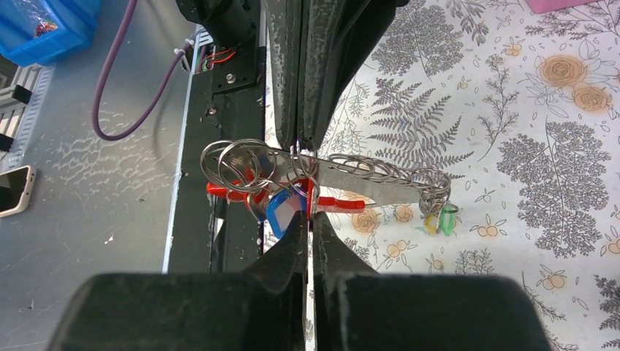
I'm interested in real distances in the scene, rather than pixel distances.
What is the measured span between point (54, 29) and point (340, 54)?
68.0cm

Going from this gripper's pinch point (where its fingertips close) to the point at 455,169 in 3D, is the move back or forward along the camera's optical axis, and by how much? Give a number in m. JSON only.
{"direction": "forward", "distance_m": 0.170}

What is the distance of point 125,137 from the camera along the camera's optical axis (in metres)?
0.485

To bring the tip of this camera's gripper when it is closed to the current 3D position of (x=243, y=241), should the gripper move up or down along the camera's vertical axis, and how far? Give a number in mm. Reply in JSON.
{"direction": "down", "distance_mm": 53}

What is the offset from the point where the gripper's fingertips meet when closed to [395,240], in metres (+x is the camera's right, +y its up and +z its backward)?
(0.082, -0.042, -0.164)

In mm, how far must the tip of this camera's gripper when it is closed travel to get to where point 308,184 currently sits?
19

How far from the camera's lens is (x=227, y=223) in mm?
376

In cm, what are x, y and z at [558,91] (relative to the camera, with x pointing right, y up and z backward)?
(24.9, 8.8, -31.7)

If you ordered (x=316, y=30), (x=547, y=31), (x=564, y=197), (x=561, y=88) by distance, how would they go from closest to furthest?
(x=316, y=30) → (x=564, y=197) → (x=561, y=88) → (x=547, y=31)

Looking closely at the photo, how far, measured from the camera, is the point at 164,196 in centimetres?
41.9

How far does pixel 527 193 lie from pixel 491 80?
131mm

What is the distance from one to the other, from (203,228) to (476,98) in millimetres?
345

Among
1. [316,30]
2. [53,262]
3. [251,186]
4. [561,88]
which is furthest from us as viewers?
[53,262]

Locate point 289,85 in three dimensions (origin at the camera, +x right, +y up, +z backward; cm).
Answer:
(-0.8, 3.2, -10.7)

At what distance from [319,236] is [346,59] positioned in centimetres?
7.3

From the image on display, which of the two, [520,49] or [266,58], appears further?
[266,58]

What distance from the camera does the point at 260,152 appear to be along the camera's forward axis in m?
0.127

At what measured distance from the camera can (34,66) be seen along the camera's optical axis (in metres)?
0.653

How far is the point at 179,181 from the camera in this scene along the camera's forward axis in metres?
0.418

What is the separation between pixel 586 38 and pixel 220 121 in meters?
0.433

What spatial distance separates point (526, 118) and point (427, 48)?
5.49 inches

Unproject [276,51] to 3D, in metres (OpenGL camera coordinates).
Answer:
(-0.012, 0.042, -0.105)

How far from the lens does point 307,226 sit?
0.412ft

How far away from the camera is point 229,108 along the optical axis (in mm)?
441

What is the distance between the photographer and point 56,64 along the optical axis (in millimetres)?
628

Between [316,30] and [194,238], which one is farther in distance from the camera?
[194,238]
